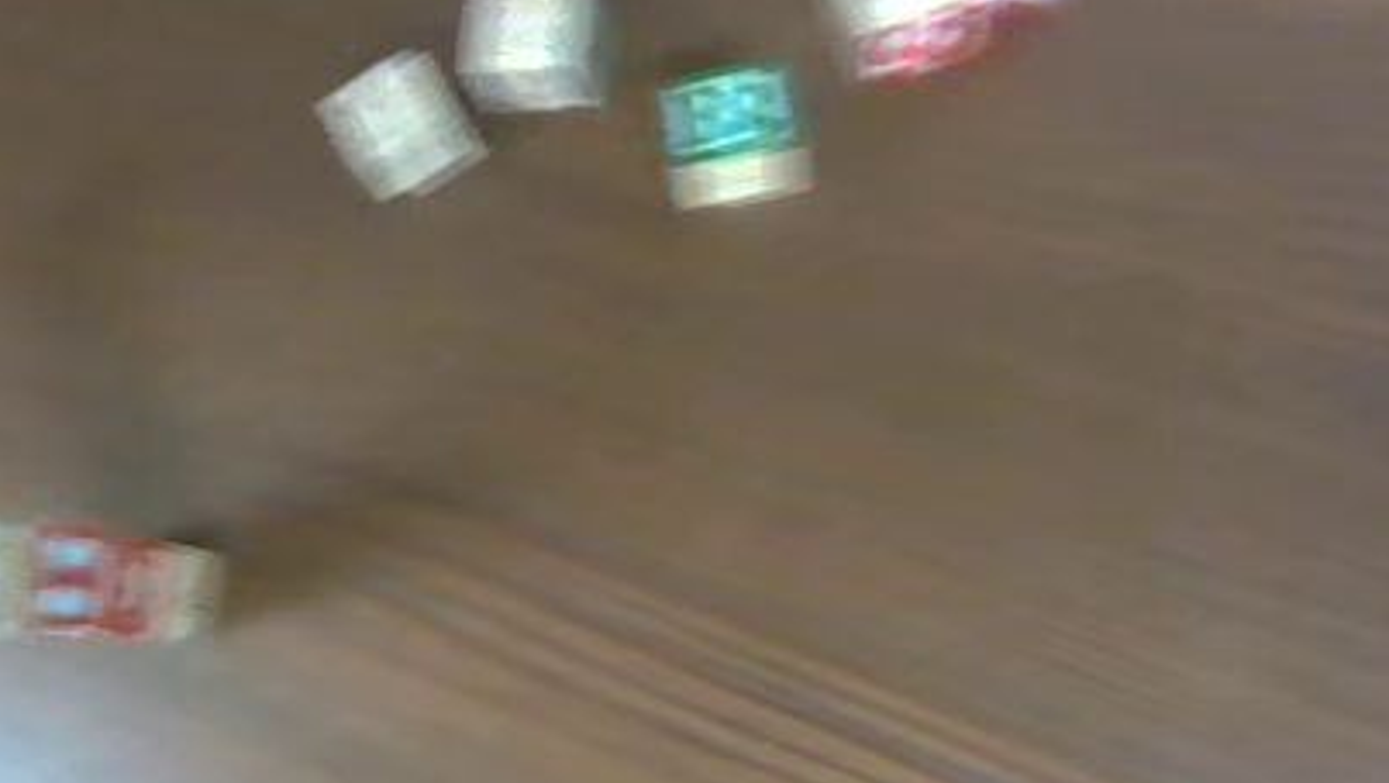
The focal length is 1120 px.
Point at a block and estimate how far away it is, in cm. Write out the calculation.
Position in the image: (394, 119)
Edges: (365, 70), (435, 189)
Size in the image = sqrt((435 - 365)^2 + (189 - 70)^2) = 138 px
Actual size ≈ 4.7 cm
Depth = focal length * actual size / size in the image = 1120 * 4.7 / 138 = 38.1 cm
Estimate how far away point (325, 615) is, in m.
0.382
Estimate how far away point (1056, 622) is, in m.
0.326
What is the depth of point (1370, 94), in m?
0.331
